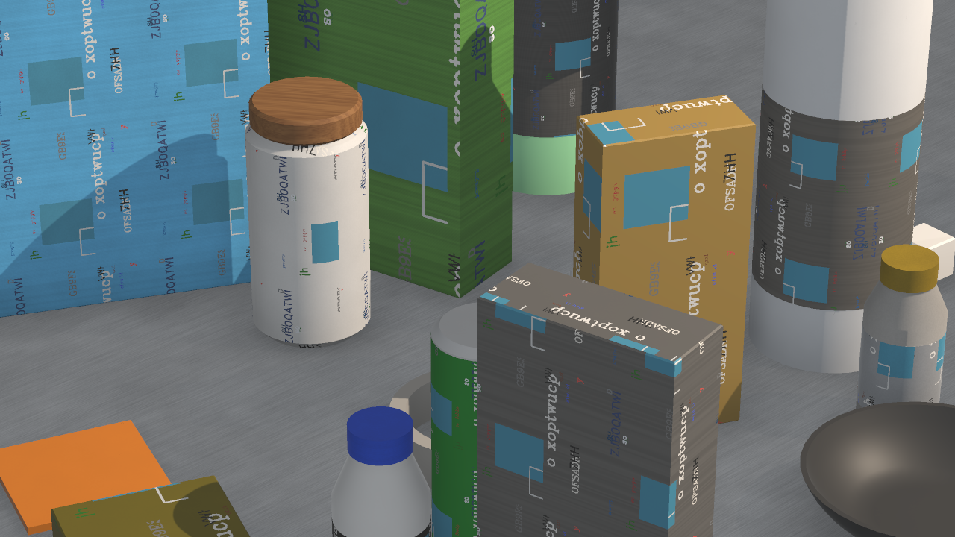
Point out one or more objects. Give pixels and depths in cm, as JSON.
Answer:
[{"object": "jar", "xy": [308, 211], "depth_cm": 148.6}]

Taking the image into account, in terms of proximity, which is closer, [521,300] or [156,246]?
[521,300]

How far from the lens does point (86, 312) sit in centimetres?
157.0

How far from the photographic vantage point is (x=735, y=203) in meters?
1.399

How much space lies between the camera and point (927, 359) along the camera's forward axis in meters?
1.422

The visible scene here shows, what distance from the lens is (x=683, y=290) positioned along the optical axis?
141.4 centimetres

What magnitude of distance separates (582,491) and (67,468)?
342mm

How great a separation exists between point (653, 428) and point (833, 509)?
0.689 ft

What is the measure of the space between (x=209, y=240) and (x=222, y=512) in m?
0.284

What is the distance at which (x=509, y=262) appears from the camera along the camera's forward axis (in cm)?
162.2

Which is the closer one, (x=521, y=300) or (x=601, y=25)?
(x=521, y=300)

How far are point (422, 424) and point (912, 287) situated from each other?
0.271 m

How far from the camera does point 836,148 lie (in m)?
1.445

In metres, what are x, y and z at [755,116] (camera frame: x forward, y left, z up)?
(1.808, -0.185, 0.101)

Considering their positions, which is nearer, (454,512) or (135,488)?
(454,512)

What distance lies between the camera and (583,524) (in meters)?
1.198

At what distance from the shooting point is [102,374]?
59.32 inches

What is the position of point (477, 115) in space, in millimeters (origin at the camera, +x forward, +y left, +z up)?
(1544, 0, 87)
